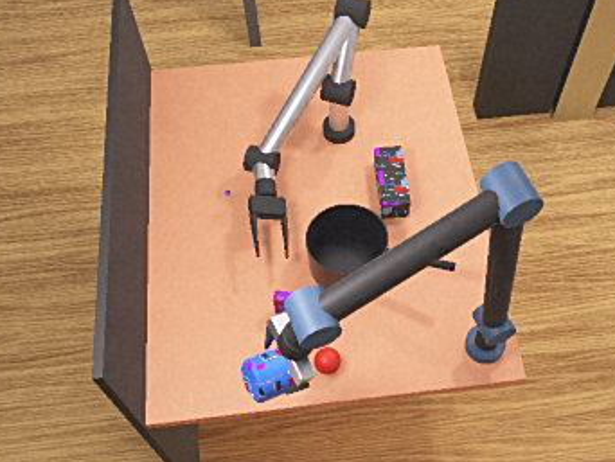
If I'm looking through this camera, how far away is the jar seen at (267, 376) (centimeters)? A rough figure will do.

128 cm

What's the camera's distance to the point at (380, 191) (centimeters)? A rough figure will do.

185 cm

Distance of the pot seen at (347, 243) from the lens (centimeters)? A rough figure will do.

182 cm

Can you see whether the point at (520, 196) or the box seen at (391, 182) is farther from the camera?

The box seen at (391, 182)

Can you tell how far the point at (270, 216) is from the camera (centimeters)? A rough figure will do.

178 cm

